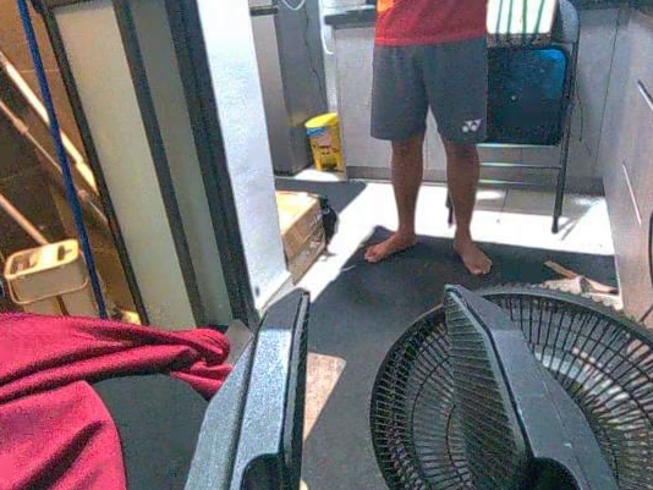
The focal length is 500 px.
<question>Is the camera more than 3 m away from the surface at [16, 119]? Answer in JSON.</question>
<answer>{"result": false}</answer>
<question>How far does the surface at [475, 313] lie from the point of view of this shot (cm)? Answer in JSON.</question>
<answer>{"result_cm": 9.7}</answer>
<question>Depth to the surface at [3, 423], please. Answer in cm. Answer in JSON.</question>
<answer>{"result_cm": 23.5}</answer>
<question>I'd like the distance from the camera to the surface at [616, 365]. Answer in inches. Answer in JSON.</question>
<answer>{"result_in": 18.4}</answer>
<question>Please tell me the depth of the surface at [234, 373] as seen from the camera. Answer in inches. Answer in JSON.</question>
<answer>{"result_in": 3.1}</answer>
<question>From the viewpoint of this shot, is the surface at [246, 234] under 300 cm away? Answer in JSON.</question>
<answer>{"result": true}</answer>
